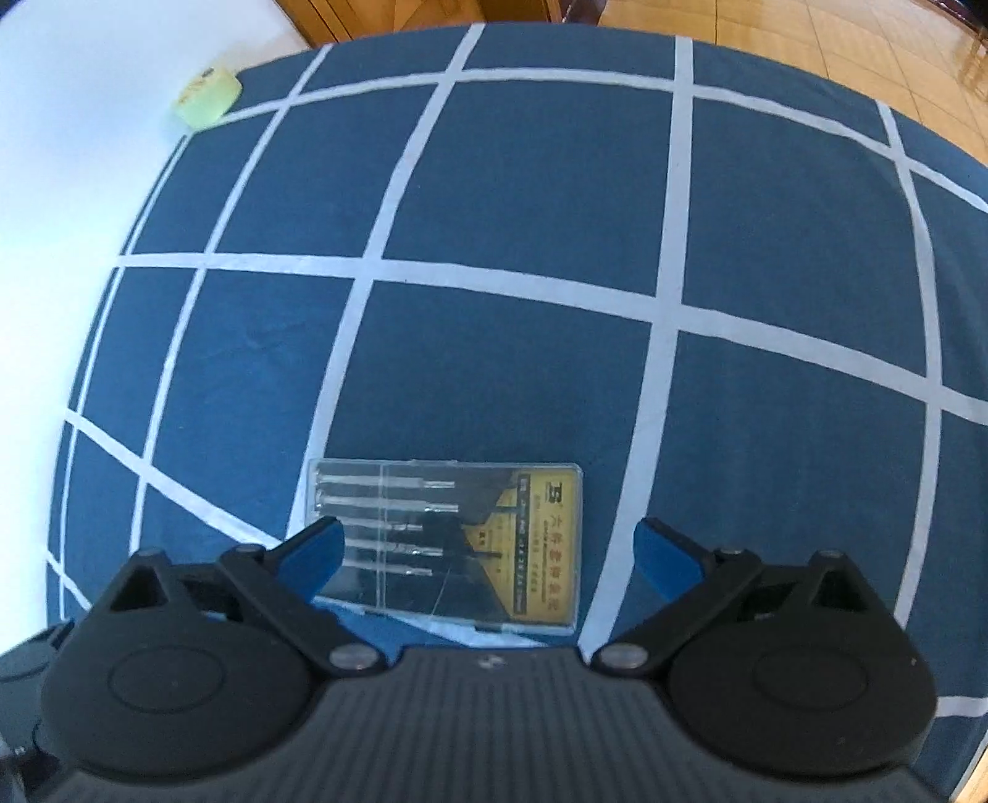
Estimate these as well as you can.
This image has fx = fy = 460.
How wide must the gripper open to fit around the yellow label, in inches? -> roughly 1.7 inches
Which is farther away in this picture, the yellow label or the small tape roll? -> the small tape roll
